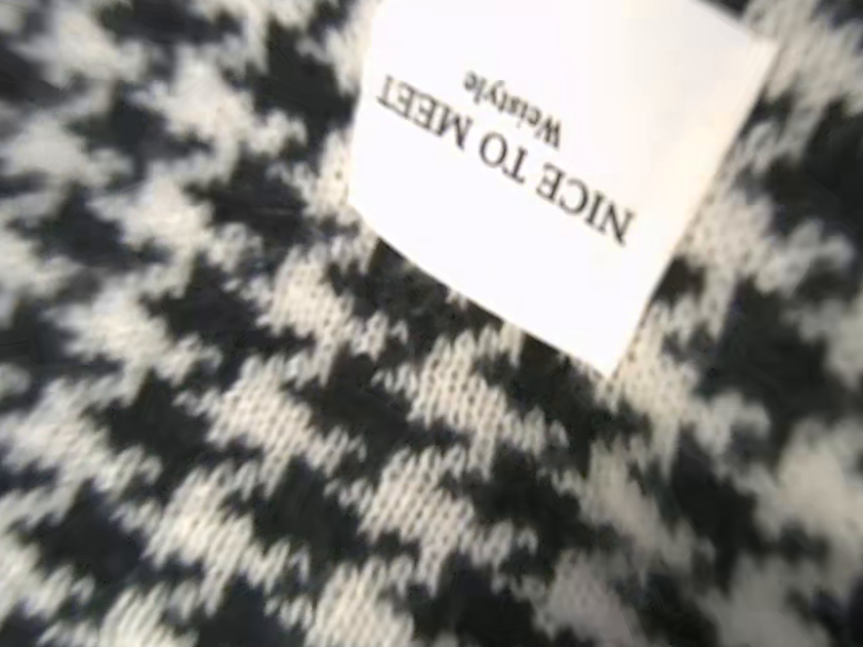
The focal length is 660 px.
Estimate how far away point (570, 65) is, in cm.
8.0
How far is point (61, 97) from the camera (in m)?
0.095
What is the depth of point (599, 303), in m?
0.087
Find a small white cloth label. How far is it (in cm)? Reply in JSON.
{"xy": [554, 135], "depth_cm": 8.1}
